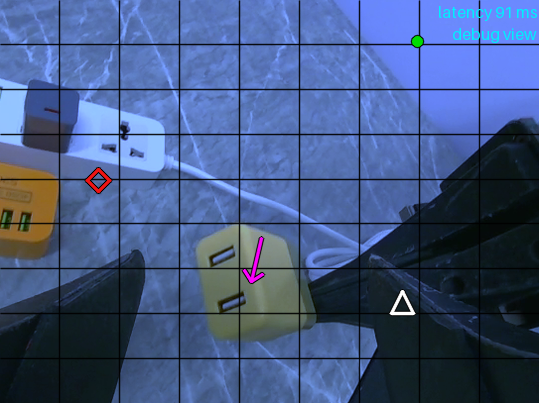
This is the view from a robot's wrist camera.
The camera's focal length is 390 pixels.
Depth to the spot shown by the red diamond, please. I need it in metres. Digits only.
0.293
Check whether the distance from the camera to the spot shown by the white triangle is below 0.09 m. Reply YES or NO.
NO
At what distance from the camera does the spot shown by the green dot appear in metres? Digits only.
0.634
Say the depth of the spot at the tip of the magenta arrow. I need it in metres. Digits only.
0.135
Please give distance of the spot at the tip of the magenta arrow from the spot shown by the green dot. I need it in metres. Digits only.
0.626
